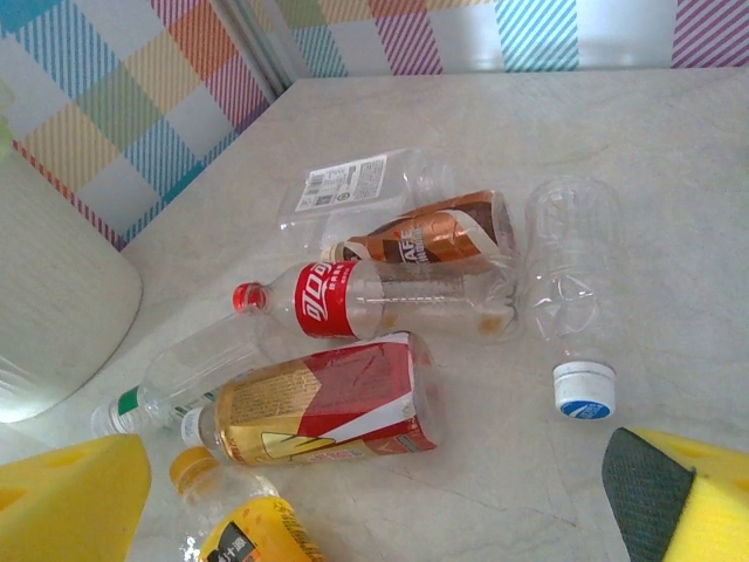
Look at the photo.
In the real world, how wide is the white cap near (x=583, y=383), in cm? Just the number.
3.0
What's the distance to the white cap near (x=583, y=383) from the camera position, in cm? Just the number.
24.2
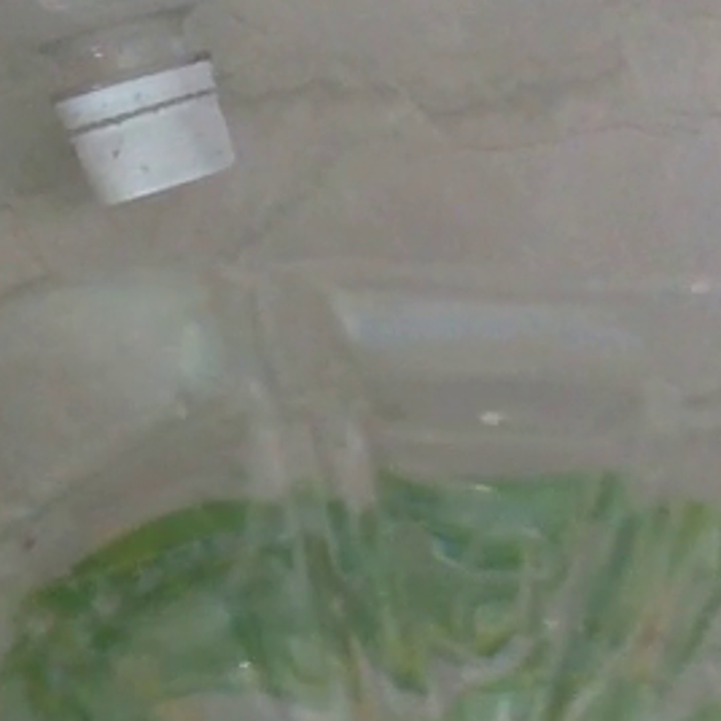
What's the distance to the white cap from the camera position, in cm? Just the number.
20.2
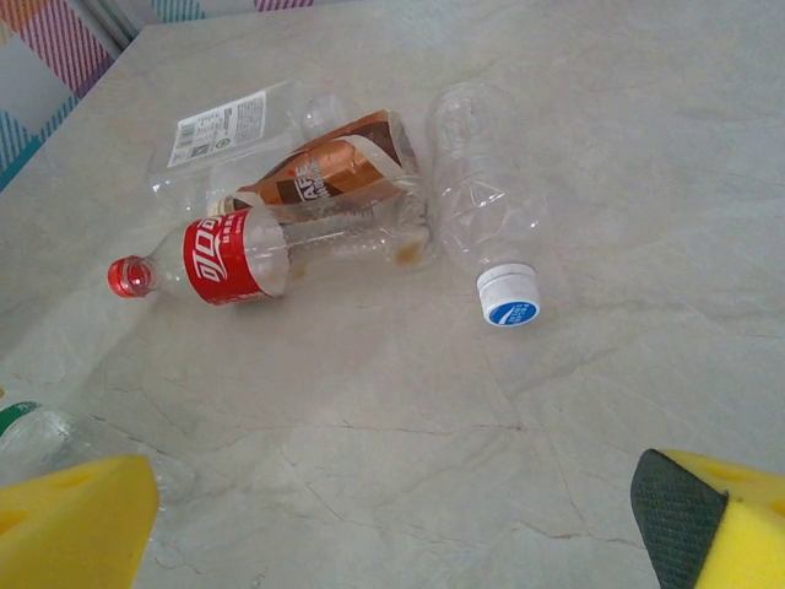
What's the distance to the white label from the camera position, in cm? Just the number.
39.2
